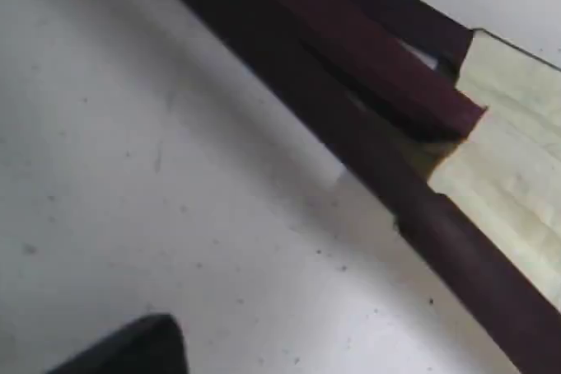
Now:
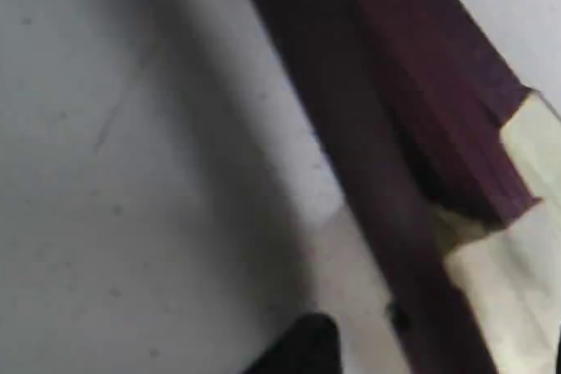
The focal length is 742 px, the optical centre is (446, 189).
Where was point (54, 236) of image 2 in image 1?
[148, 235]
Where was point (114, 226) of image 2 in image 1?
[186, 219]
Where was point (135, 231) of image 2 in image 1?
[201, 218]
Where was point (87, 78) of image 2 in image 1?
[135, 124]
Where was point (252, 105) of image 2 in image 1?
[256, 109]
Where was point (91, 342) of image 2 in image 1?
[196, 301]
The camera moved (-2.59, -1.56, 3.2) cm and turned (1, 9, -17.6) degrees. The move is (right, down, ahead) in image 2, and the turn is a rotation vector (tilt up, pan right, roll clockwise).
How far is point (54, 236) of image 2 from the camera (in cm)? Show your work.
Same point in image 1: (148, 235)
Lens distortion: small
With the camera's turn undone = (148, 235) rotated by (-1, -9, 17.6) degrees = (2, 133)
Parallax in y = 133 - 236 = -103 px
Pixels from centre = 133 - 189 = -56 px
Depth = (focal length × move down - pixels from centre × move ahead) / parallax = (742 × (-1.56) - (-56) × 3.2) / (-103) = (-1157.52 - (-179.2)) / (-103) = -978.32 / (-103) = 9.5 cm
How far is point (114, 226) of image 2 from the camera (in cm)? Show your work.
Same point in image 1: (186, 219)
Lens distortion: small
With the camera's turn undone = (186, 219) rotated by (-1, -9, 17.6) degrees = (50, 130)
Parallax in y = 130 - 226 = -96 px
Pixels from centre = 130 - 189 = -59 px
Depth = (focal length × move down - pixels from centre × move ahead) / parallax = (742 × (-1.56) - (-59) × 3.2) / (-96) = (-1157.52 - (-188.8)) / (-96) = -968.72 / (-96) = 10.1 cm
